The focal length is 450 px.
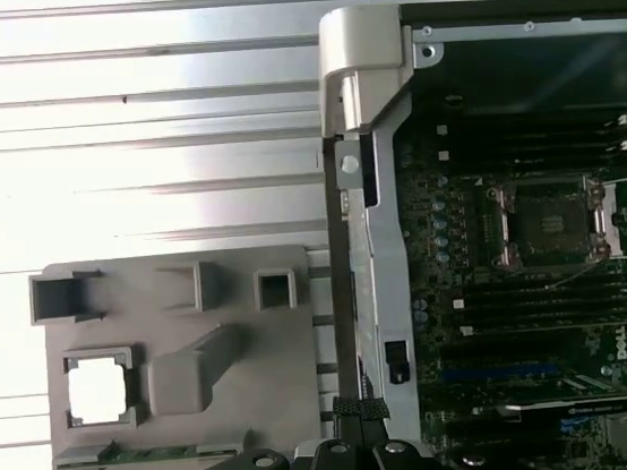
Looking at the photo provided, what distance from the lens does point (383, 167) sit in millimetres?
223

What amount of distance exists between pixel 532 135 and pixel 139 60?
1.098 feet

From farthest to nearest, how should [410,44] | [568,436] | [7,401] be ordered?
[7,401] → [568,436] → [410,44]

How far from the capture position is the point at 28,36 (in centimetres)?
39.2

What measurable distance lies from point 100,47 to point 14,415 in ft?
1.036

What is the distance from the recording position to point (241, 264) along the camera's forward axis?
37.0 centimetres

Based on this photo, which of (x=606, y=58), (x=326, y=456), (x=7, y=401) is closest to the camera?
(x=326, y=456)

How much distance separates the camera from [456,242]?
355 millimetres

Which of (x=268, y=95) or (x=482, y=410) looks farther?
(x=268, y=95)

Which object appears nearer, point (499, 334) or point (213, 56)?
point (499, 334)

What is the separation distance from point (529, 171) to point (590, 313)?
4.89 inches

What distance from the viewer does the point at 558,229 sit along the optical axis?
1.155 feet

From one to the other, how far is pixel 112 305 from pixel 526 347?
13.25 inches

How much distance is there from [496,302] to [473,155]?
120mm

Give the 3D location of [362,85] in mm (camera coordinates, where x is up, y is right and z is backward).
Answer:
(71, 24, -213)

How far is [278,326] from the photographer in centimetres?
36.6

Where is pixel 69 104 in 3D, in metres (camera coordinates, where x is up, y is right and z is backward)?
(0.110, -0.206, -0.388)

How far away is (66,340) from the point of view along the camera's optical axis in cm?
36.7

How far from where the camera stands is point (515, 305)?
349 millimetres

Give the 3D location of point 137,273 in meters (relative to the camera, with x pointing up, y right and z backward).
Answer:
(-0.032, -0.143, -0.370)

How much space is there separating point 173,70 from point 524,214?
31.6 centimetres

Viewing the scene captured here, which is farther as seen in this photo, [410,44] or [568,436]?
[568,436]

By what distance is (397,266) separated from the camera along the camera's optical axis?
0.204 metres
